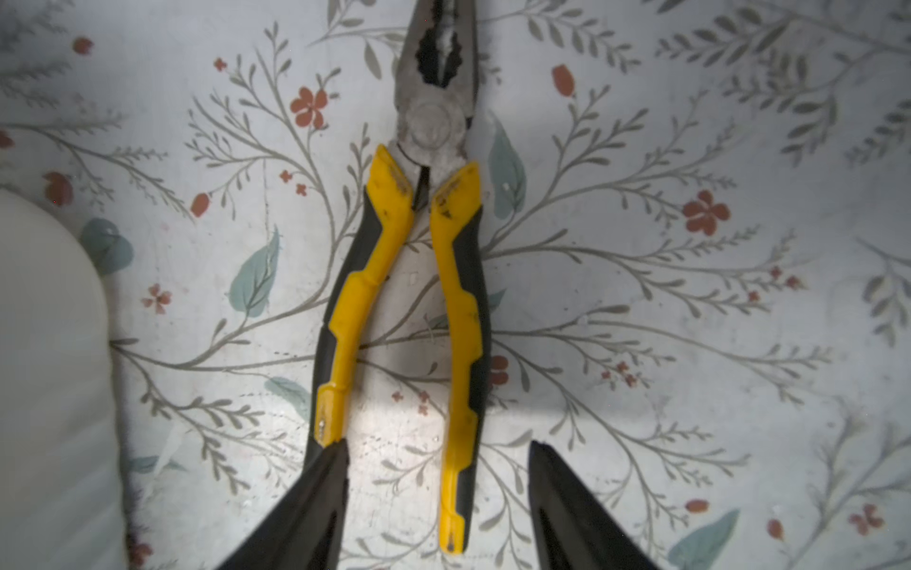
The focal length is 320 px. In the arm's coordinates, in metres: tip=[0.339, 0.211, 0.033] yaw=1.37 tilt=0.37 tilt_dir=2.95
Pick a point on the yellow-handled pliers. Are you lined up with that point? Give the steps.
Yellow-handled pliers: pixel (422, 161)
Where the gripper would land: (443, 443)
Offset right in the picture ≈ -0.007 m
Offset up in the picture ≈ 0.082 m
Picture right, in the arm's axes = (cos(yaw), sin(yaw)) = (cos(1.37), sin(1.37)) = (0.199, 0.980)
Picture up, in the arm's axes = (-sin(yaw), cos(yaw)) = (-0.980, 0.199)
Move = offset right · picture right + offset up · picture up = -0.007 · (0.199, 0.980) + 0.082 · (-0.980, 0.199) = (-0.082, 0.009) m
New position = tip + move = (0.339, 0.211) + (-0.082, 0.009) = (0.257, 0.220) m
Distance to move = √((-0.082)² + 0.009²) = 0.082 m
Lined up (within 0.02 m)? 0.082 ≥ 0.02, so no
